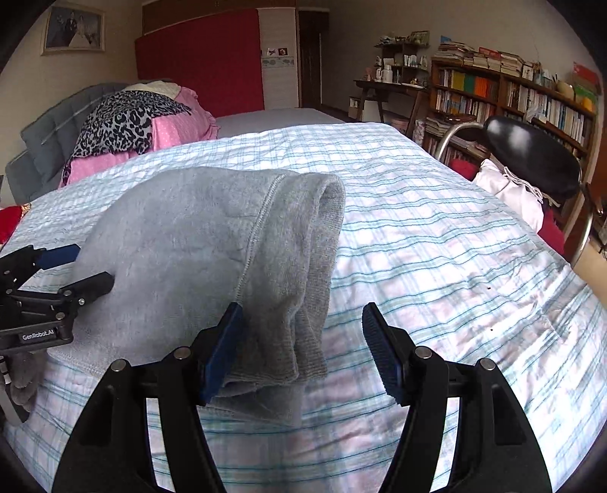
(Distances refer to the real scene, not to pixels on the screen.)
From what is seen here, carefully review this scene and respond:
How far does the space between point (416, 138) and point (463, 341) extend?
2461mm

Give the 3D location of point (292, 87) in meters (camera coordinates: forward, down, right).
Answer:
(3.038, -2.535, -0.126)

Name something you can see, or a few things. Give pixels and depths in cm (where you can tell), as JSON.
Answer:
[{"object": "pants", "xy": [213, 250], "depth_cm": 15.6}, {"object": "bedspread", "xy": [436, 235], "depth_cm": 23.2}, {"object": "black chair", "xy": [531, 152]}]

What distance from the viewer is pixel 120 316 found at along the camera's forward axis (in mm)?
131

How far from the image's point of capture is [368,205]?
11.14 inches

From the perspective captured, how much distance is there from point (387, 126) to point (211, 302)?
0.61m

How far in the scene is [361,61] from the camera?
8.708 feet

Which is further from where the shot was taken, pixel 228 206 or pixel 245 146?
pixel 245 146

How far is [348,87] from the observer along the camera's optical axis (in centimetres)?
325.1

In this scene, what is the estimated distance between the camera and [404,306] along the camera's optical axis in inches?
6.68

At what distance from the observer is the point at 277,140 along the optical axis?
47.8 centimetres

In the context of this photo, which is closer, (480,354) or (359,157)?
(480,354)

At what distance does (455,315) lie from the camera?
0.15 meters

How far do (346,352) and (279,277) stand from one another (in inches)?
2.76

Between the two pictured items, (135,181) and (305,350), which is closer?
(305,350)

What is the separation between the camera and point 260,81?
2.60m

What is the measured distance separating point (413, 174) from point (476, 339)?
0.967 feet

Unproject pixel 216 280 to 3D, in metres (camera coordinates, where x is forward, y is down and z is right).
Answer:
(0.143, 0.020, -0.054)
